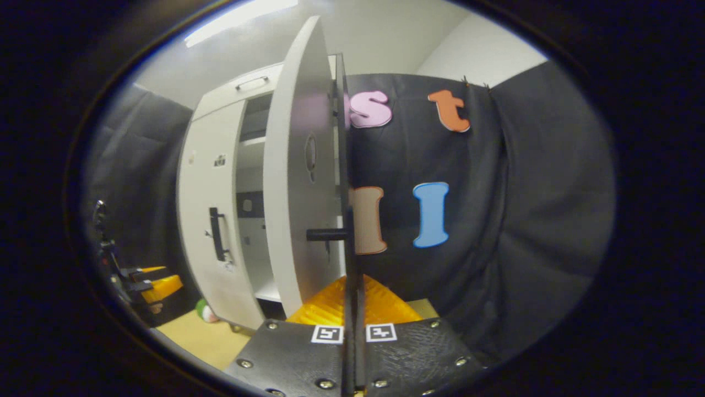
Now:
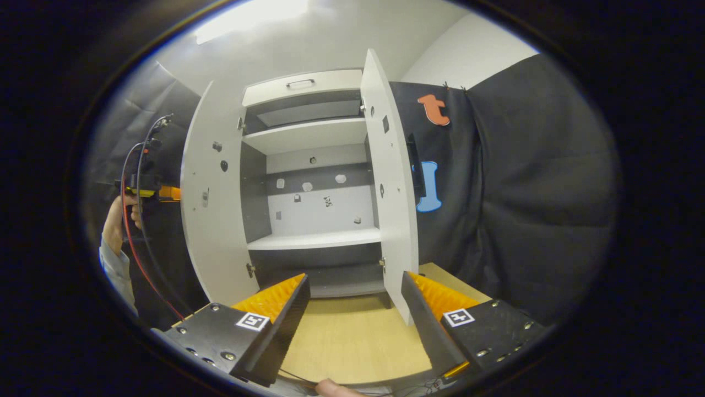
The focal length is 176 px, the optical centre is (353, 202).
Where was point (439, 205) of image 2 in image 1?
[444, 238]
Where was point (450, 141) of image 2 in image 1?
[468, 153]
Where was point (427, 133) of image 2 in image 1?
[439, 142]
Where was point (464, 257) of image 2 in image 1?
[465, 293]
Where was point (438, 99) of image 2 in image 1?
[455, 97]
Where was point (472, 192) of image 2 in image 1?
[489, 222]
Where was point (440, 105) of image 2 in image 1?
[459, 104]
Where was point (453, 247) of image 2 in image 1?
[456, 285]
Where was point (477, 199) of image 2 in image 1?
[494, 231]
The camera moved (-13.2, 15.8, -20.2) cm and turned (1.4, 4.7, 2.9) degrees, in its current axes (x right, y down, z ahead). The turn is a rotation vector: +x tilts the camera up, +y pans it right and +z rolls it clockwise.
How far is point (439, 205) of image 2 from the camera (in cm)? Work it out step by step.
In image 1: (444, 238)
Lens distortion: too large to triangulate
Depth ≈ 92.1 cm
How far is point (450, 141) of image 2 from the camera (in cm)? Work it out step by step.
In image 1: (468, 153)
Lens distortion: too large to triangulate
Depth ≈ 89.4 cm
